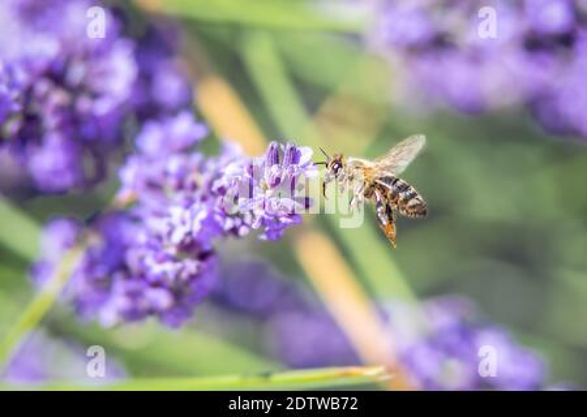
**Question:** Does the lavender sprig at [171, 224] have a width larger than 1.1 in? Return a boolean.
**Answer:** false

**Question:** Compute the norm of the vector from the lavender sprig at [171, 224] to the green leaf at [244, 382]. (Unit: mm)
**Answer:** Roughly 21 mm in a straight line.

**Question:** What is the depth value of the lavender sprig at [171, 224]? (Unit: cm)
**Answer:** About 14 cm from the camera.

